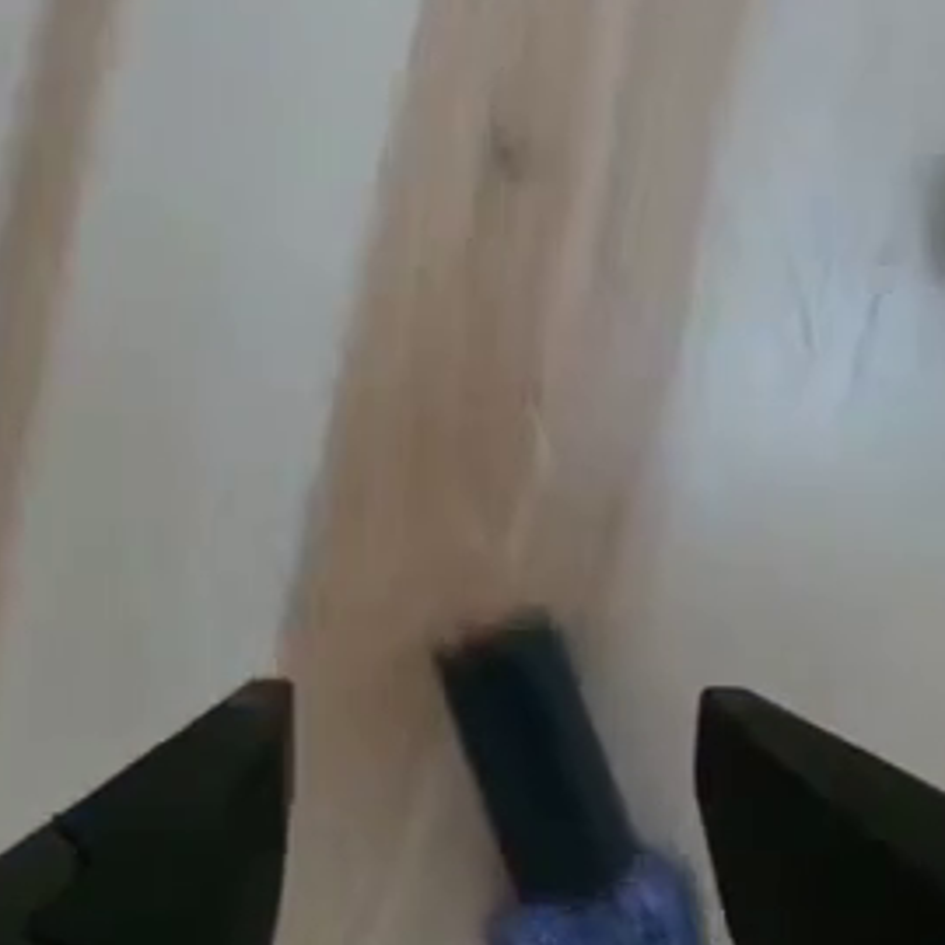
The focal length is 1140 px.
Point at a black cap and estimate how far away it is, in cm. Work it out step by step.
Pixel: (509, 670)
Endpoints: (492, 632), (586, 896)
Size in pixels = sqrt((586 - 492)^2 + (896 - 632)^2) = 280 px
Physical size ≈ 3.2 cm
Depth = focal length * physical size / size in pixels = 1140 * 3.2 / 280 = 13.0 cm
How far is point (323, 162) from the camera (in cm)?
13.3
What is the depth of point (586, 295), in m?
0.135
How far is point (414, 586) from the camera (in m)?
0.139
